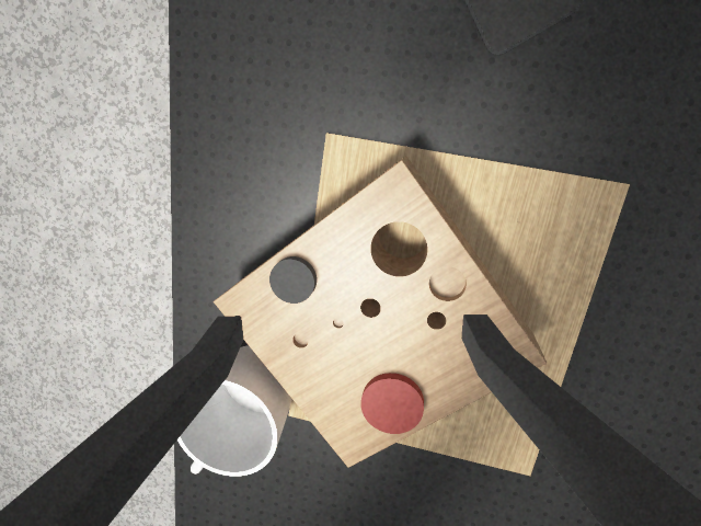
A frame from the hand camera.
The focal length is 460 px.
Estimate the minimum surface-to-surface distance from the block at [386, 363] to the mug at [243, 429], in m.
approximately 0.008 m

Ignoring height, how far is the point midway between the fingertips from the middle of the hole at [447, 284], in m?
approximately 0.059 m

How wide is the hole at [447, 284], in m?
approximately 0.027 m

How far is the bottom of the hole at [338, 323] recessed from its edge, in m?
approximately 0.004 m

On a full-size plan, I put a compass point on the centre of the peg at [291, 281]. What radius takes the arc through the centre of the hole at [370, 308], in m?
approximately 0.063 m

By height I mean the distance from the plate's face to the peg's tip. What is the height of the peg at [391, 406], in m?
approximately 0.009 m

